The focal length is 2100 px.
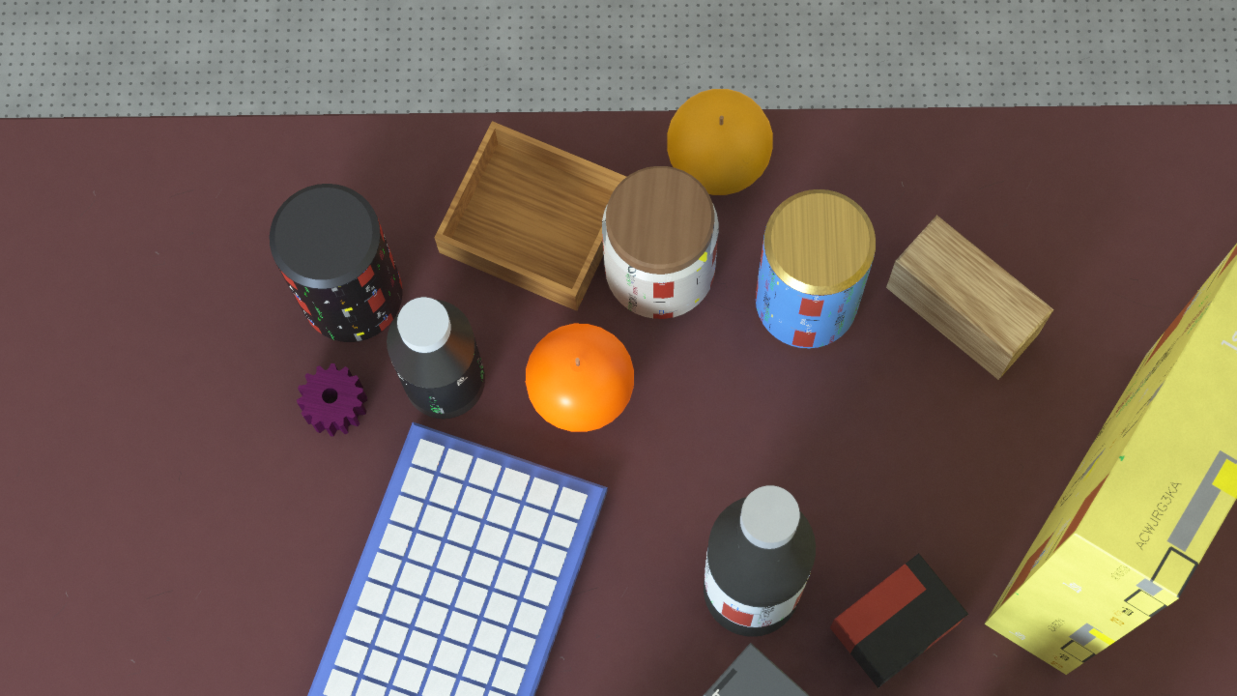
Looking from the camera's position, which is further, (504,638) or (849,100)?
(849,100)

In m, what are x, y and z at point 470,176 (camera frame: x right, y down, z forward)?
(-0.095, -0.110, 1.351)

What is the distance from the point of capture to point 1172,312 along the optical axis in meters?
1.349

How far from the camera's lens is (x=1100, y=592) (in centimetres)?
107.8

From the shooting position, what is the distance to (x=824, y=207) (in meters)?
1.244

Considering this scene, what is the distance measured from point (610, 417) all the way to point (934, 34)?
4.024 ft

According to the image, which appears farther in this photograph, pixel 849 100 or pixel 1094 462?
pixel 849 100

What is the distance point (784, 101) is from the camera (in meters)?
2.379

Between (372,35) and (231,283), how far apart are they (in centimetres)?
109.2

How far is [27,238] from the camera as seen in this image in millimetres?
1378

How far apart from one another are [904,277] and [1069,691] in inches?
10.76

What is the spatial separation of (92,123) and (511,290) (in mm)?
305

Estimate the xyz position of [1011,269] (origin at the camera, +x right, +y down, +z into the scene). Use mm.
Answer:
(254, -51, 1359)

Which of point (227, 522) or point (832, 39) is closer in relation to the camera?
point (227, 522)

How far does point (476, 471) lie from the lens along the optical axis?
1311 mm

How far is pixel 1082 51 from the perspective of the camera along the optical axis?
7.837ft

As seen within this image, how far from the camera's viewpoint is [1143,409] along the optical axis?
106.1 cm

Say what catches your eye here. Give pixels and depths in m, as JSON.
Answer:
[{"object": "tray", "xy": [530, 216], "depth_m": 1.372}, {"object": "gear", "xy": [325, 391], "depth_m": 1.326}]
